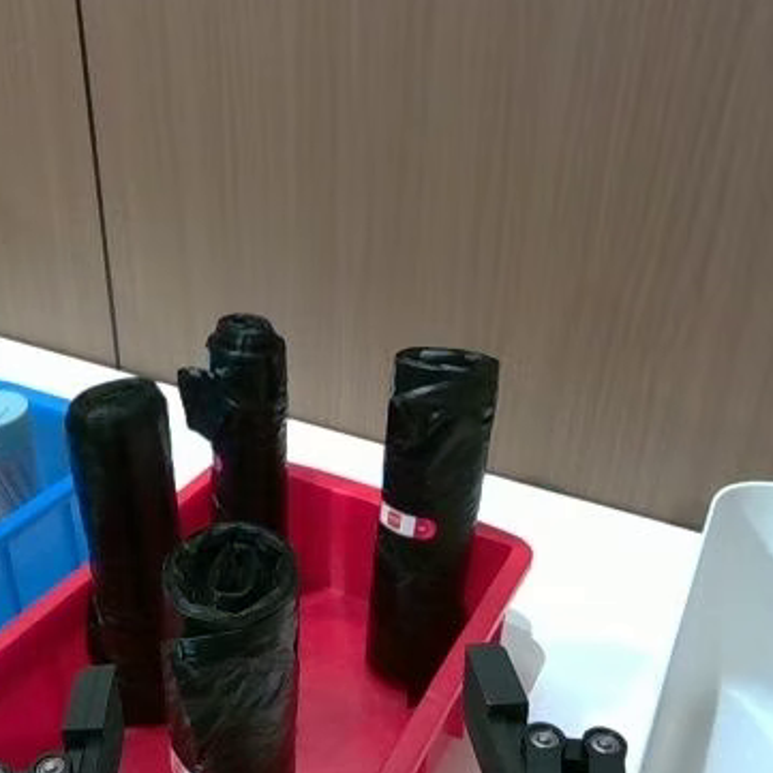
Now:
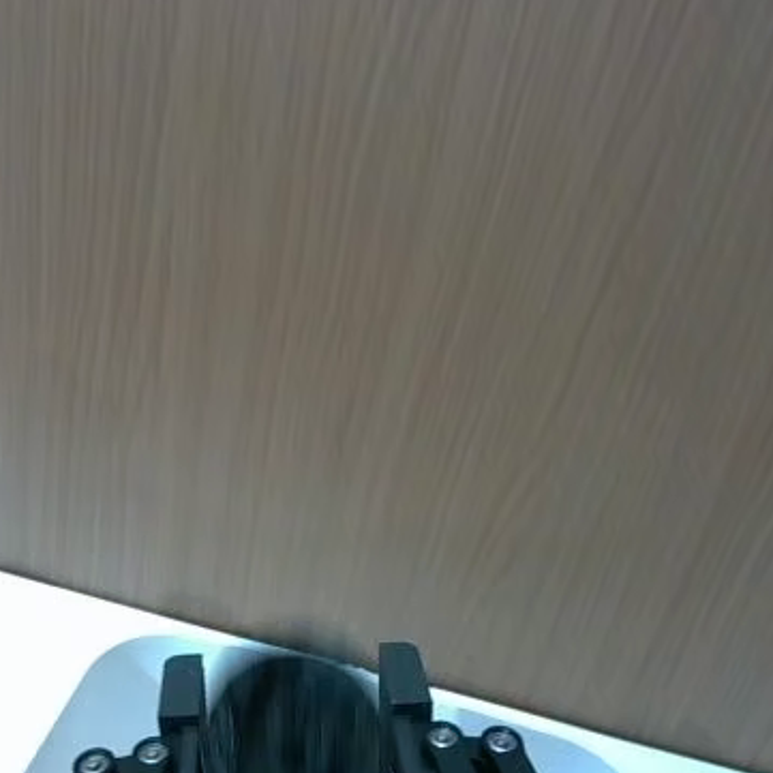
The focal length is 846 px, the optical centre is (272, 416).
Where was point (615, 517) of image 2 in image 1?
out of view
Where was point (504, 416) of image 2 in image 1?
out of view
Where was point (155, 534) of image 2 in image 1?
[676, 448]
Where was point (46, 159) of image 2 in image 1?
[616, 122]
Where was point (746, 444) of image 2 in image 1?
out of view
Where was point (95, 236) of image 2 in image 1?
[653, 183]
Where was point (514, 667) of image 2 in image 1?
out of view
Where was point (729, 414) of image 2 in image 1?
out of view
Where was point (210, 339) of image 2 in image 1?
[757, 265]
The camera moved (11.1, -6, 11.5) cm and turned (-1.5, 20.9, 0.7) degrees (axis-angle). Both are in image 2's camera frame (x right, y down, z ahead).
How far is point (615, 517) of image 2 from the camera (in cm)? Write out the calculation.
Same point in image 1: out of view, so can't triangulate
Depth by eye ≈ 38.9 cm
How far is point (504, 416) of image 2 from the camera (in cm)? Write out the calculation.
Same point in image 1: out of view, so can't triangulate
Depth by eye ≈ 37.9 cm
